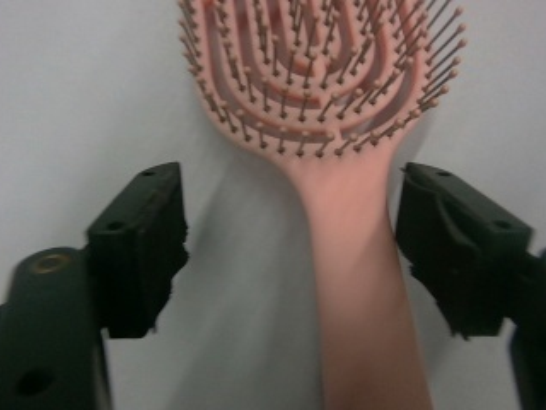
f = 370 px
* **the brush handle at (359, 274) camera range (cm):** 9.0
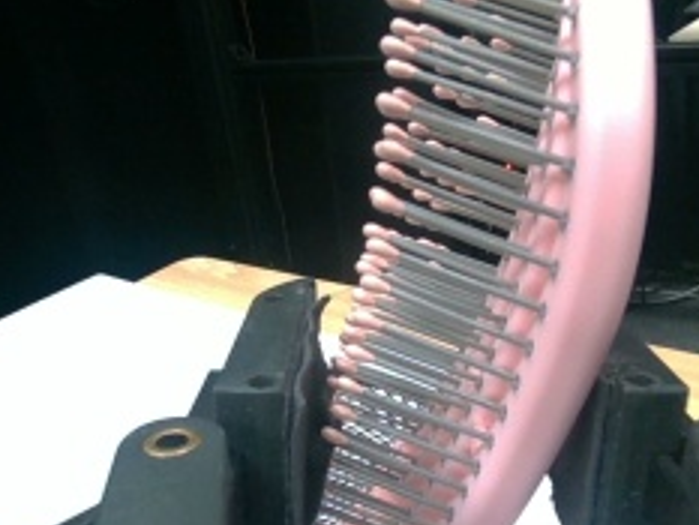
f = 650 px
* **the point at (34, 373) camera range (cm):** 43.7
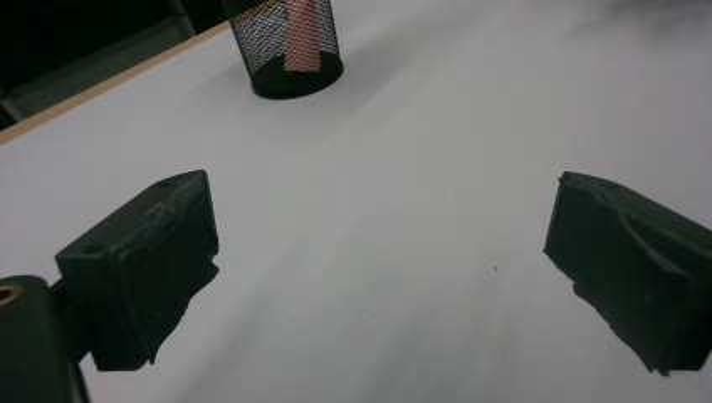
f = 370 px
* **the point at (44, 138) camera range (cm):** 32.0
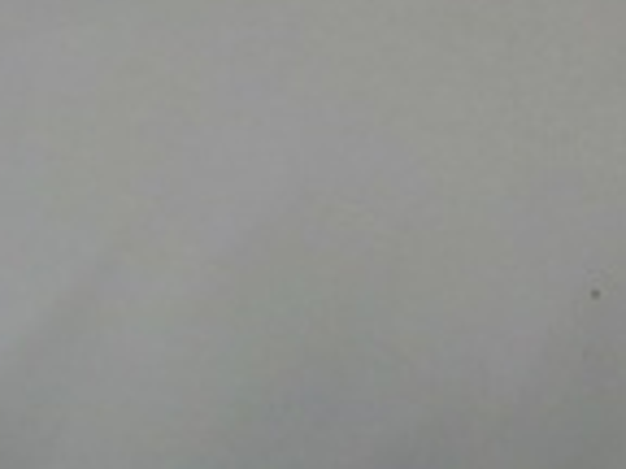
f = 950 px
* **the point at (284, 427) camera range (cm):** 15.5
